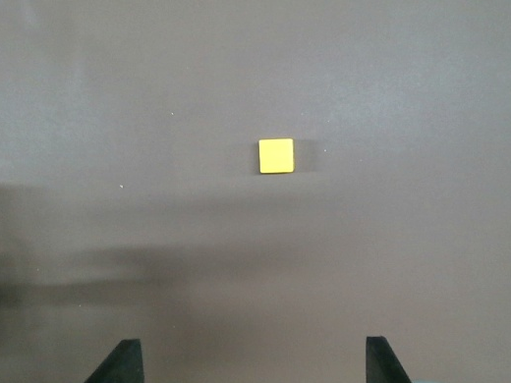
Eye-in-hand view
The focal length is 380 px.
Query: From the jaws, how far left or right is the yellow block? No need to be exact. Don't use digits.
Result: Right: nine millimetres.
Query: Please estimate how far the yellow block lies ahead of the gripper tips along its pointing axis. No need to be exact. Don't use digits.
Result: Four hundred thirty-seven millimetres.
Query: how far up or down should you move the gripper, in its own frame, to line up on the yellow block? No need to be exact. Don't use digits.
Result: Up: ninety-five millimetres.
